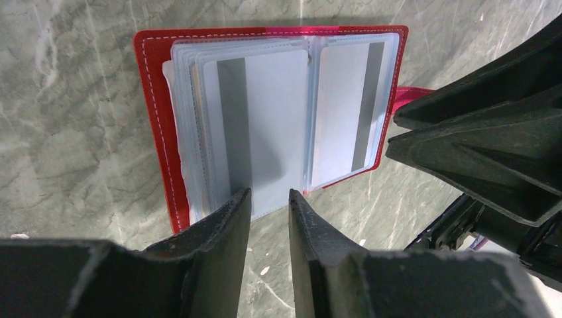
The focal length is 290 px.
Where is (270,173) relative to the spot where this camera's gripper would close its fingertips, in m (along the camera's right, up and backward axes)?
(0.001, 0.010, -0.007)

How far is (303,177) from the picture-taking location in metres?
0.175

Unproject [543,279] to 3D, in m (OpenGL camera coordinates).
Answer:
(0.287, -0.129, -0.310)

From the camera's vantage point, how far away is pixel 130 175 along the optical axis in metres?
0.132

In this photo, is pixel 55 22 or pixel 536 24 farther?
pixel 536 24

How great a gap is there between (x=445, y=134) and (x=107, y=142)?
16.0cm

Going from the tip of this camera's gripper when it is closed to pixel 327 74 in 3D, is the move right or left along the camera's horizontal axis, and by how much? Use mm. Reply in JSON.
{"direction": "right", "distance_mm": 32}

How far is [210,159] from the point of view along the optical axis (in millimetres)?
130

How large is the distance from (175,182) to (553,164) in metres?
0.178

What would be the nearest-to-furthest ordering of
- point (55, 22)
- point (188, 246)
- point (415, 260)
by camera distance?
point (415, 260) → point (188, 246) → point (55, 22)

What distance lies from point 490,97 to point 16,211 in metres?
0.239

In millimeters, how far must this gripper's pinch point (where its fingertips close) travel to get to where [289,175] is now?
23

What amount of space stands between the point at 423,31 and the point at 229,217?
0.626ft

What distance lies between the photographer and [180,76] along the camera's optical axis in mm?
116

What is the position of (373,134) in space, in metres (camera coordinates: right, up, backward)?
(0.065, 0.018, -0.199)

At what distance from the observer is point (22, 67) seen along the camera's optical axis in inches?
3.86

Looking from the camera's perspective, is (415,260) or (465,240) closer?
(415,260)

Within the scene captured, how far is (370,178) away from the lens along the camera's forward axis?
9.30 inches

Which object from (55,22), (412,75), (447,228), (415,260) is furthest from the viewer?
(447,228)

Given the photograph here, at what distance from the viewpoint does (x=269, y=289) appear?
0.728 feet

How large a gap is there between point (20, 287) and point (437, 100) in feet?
0.652

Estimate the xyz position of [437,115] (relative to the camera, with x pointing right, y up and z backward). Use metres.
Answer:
(0.101, 0.029, -0.182)

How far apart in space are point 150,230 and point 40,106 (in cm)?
7.4

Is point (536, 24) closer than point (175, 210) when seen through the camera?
No

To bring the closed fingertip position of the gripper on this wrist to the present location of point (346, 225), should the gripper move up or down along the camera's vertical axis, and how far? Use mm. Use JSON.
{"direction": "down", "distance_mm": 38}

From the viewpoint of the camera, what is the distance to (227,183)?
0.464ft

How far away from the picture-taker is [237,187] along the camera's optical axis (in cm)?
14.7
